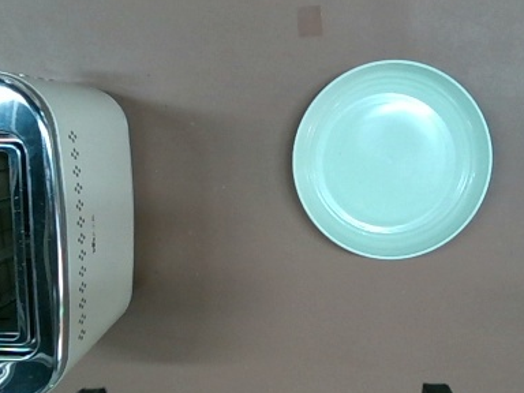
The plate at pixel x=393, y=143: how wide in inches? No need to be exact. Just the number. 8
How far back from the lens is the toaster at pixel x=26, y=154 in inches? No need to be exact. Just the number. 15
